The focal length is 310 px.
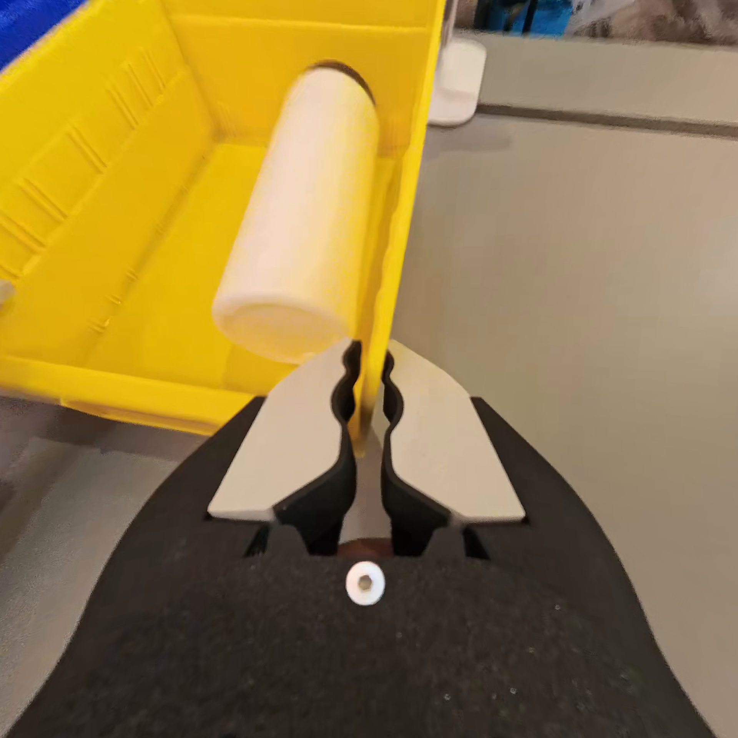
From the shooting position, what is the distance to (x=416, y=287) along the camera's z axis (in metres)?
0.224

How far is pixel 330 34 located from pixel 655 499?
36.0cm

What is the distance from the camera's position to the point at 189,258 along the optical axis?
0.756ft

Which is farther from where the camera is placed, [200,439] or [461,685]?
[200,439]

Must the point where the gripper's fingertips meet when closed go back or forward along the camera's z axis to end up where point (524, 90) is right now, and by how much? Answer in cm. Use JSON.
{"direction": "forward", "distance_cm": 18.5}

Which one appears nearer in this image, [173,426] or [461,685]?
[461,685]

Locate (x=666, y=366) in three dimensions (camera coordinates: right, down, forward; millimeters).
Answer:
(186, -2, 193)

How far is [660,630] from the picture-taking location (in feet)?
0.459

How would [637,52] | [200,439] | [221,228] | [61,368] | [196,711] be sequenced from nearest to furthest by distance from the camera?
1. [196,711]
2. [61,368]
3. [200,439]
4. [221,228]
5. [637,52]

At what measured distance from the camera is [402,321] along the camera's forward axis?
0.213 meters

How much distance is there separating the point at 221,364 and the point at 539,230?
0.841 ft

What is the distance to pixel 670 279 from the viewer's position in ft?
0.726

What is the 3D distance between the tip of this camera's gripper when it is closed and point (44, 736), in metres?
0.125

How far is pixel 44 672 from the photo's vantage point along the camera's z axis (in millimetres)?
138

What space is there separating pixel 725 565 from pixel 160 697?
23.3cm

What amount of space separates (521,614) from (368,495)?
12.7cm

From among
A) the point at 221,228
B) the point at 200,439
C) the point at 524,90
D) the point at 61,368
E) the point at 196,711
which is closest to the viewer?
the point at 196,711

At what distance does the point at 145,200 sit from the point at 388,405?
0.812 feet

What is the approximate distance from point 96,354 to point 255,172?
0.623ft

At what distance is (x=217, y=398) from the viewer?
134mm

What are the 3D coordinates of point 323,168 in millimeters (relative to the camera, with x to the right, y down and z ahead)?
(-24, -106, 164)

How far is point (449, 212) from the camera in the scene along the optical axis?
0.255 metres

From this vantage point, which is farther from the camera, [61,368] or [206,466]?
[61,368]

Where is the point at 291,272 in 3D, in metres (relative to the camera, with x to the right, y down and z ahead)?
(-0.034, -0.043, 0.139)

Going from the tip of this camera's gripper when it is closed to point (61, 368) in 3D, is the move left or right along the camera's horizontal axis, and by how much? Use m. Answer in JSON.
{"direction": "left", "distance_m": 0.141}

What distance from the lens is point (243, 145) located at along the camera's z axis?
0.282m

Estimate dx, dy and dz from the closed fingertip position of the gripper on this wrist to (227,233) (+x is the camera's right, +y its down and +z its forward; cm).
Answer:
(-10.9, -9.5, 9.7)
